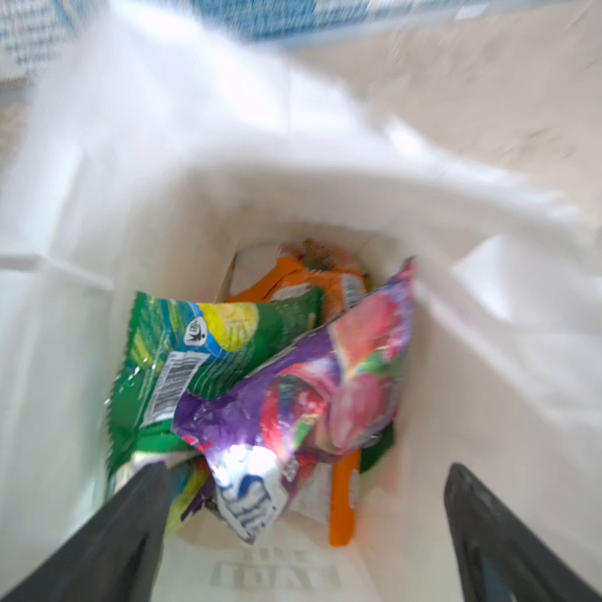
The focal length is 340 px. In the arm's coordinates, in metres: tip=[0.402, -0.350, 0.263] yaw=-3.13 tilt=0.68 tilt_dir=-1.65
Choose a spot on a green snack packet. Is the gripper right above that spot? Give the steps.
Green snack packet: pixel (197, 345)
Going straight down, the gripper lands at: (292, 447)
Error right in the image ≈ -0.038 m
Error up in the image ≈ 0.038 m
Image right, in the arm's axes = (cos(yaw), sin(yaw)) = (cos(-3.13), sin(-3.13)) = (-1.000, -0.012)
Image up, in the arm's axes = (-sin(yaw), cos(yaw)) = (0.012, -1.000)
Move = error right · image right + error up · image up = -0.038 · (-1.000, -0.012) + 0.038 · (0.012, -1.000) = (0.038, -0.038) m
Target = tip + move = (0.402, -0.350) + (0.038, -0.038) = (0.440, -0.388) m
Length of the move = √(0.038² + (-0.038)²) = 0.054 m
Lined up (within 0.02 m)? 0.054 ≥ 0.02, so no
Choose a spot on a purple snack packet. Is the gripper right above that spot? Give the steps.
Purple snack packet: pixel (317, 400)
Going straight down, the gripper lands at: (292, 447)
Error right in the image ≈ 0.012 m
Error up in the image ≈ 0.017 m
Image right, in the arm's axes = (cos(yaw), sin(yaw)) = (cos(-3.13), sin(-3.13)) = (-1.000, -0.012)
Image up, in the arm's axes = (-sin(yaw), cos(yaw)) = (0.012, -1.000)
Move = error right · image right + error up · image up = 0.012 · (-1.000, -0.012) + 0.017 · (0.012, -1.000) = (-0.012, -0.017) m
Target = tip + move = (0.402, -0.350) + (-0.012, -0.017) = (0.390, -0.367) m
Length of the move = √((-0.012)² + (-0.017)²) = 0.021 m
Lined up (within 0.02 m)? 0.021 ≥ 0.02, so no
